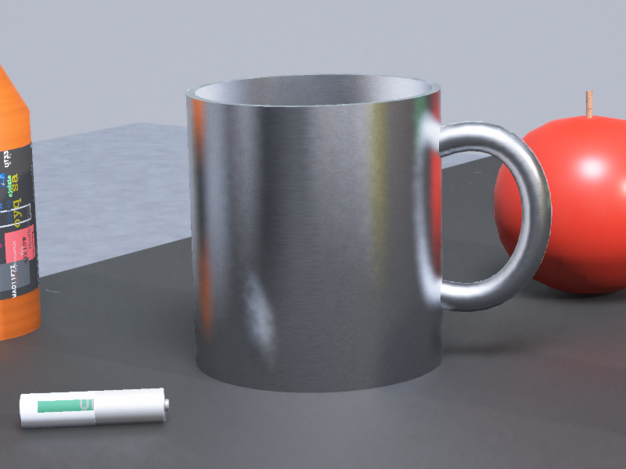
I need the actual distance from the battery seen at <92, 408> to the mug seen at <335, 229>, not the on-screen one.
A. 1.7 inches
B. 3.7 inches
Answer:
B. 3.7 inches
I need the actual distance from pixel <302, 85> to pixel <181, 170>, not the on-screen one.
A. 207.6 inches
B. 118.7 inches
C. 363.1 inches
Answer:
A. 207.6 inches
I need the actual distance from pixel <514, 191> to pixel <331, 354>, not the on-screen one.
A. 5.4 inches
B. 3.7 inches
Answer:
A. 5.4 inches
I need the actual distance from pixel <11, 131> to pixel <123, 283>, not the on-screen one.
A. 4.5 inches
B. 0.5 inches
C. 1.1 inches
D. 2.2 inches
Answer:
A. 4.5 inches
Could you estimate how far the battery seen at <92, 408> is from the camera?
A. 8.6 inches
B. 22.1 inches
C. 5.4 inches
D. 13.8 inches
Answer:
B. 22.1 inches
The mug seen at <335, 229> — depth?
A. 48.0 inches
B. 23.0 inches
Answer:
B. 23.0 inches
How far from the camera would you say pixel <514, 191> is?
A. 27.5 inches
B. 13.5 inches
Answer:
A. 27.5 inches
